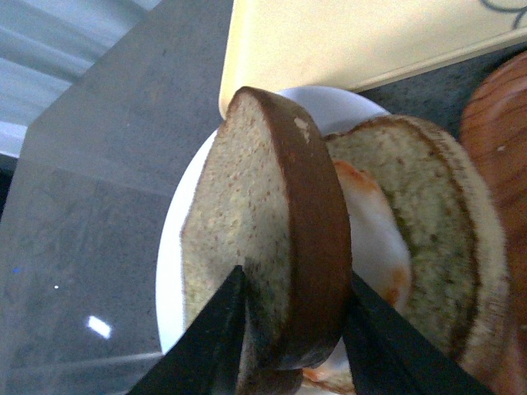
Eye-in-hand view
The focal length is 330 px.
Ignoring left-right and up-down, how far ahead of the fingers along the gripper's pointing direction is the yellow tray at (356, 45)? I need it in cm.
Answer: 15.1 cm
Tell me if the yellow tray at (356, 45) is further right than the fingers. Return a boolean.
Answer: True
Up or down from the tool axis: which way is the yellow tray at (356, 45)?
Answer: Up
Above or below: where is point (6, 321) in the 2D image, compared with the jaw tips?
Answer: Below
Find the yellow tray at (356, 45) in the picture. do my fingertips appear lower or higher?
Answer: Lower
